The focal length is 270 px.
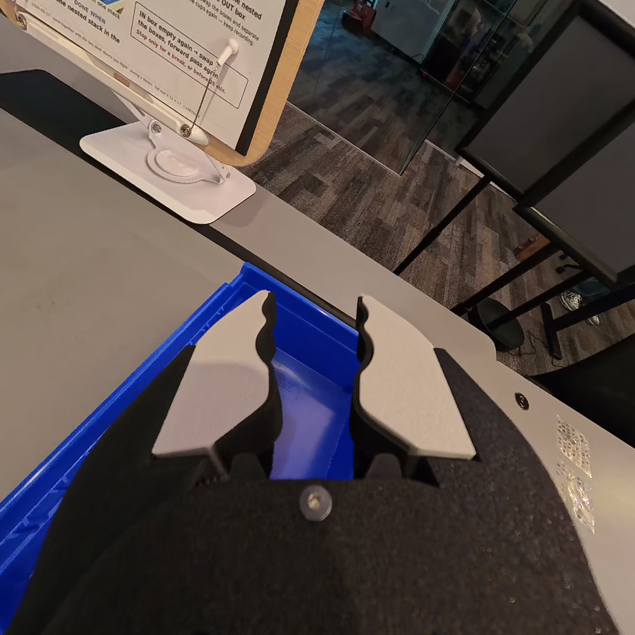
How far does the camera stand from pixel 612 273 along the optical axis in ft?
1.68

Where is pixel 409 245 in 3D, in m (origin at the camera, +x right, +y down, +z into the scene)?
(0.665, -0.521, 1.930)

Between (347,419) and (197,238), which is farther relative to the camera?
(197,238)

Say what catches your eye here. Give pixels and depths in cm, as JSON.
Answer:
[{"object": "white stand", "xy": [172, 172], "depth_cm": 42.4}]

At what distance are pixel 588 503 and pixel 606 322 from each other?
3055mm

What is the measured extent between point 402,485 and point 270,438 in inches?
1.50

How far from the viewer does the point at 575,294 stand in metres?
2.44

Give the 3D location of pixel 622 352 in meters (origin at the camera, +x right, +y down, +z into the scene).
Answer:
(0.736, 0.084, 0.643)

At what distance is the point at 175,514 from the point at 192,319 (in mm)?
197

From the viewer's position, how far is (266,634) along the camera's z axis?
36 mm

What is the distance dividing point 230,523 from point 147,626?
0.56 inches

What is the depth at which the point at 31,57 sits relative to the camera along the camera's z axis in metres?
0.45

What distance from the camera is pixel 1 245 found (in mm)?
292

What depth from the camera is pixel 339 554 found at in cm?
4.3

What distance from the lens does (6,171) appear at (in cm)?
33.4

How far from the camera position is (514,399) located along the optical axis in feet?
1.71

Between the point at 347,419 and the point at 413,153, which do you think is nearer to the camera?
the point at 347,419

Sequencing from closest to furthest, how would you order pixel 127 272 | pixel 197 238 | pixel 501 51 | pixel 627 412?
1. pixel 127 272
2. pixel 197 238
3. pixel 627 412
4. pixel 501 51
